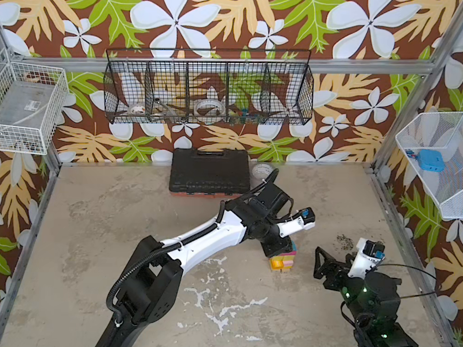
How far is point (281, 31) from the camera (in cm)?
89.0
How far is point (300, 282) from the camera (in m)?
0.94
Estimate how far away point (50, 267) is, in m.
0.98
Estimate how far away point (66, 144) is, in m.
1.21
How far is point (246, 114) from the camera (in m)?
0.98
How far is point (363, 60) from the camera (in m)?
0.96
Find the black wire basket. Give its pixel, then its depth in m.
(150, 85), 0.988 m
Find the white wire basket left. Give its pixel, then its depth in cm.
(18, 106), 87.7 cm
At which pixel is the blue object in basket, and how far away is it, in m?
(431, 160), 0.874 m
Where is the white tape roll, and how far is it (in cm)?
(207, 107), 100.8 cm
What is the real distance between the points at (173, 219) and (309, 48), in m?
0.64
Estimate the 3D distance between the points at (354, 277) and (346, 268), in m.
0.03
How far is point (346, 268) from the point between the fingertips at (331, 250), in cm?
10.3
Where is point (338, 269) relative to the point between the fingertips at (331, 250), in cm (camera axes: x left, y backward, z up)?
2.4, 10.2, -2.6
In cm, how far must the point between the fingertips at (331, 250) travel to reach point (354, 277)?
11.0
